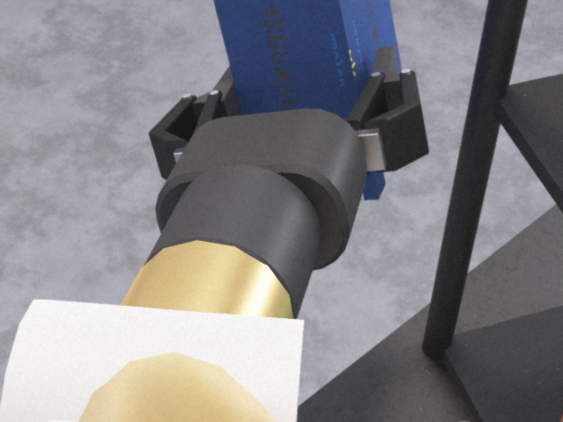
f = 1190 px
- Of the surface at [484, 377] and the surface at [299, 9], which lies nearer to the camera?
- The surface at [299, 9].
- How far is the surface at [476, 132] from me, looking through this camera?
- About 0.663 m.
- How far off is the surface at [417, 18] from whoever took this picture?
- About 2.177 m.
